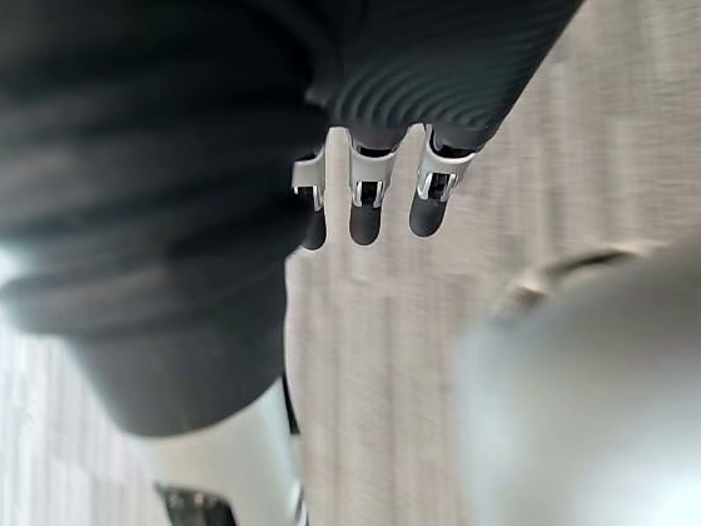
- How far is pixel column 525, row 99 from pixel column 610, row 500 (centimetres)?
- Roughly 60.3 centimetres in a straight line.
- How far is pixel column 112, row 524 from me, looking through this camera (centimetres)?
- 95.8 centimetres.
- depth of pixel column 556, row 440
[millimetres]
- Estimated at 130 millimetres.
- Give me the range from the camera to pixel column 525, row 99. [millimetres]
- I'd say 595 millimetres.
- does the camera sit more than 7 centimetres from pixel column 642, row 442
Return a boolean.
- True
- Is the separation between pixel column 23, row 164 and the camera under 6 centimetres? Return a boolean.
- True
